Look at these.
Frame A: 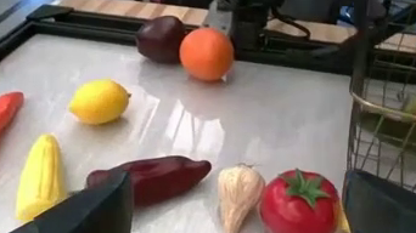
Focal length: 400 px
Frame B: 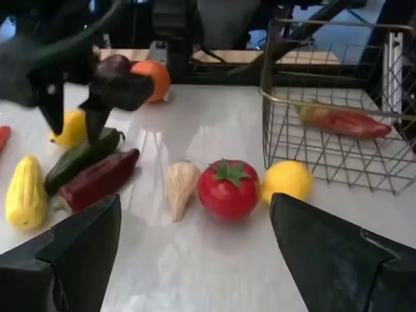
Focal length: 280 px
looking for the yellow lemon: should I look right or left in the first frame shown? left
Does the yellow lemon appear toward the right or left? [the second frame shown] right
